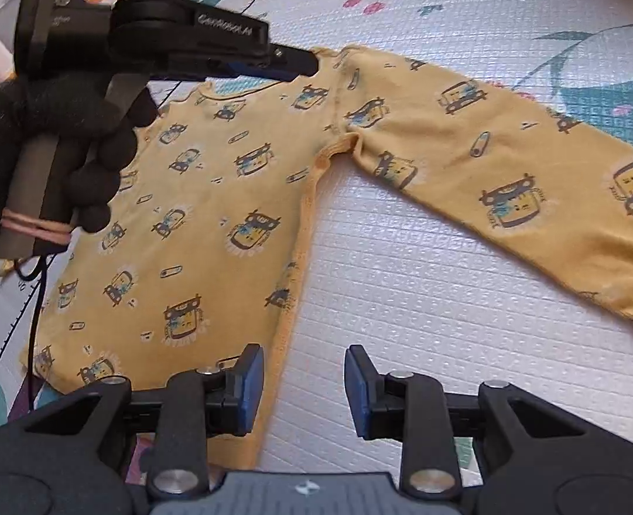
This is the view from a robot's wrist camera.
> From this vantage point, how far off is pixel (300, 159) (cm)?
30.9 centimeters
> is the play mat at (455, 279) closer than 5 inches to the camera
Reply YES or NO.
NO
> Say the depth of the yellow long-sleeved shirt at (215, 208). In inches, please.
12.7 inches
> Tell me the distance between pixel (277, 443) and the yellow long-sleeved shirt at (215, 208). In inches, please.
7.3 inches
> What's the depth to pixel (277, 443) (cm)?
19.8 centimeters
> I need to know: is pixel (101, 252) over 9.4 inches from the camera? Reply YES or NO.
YES
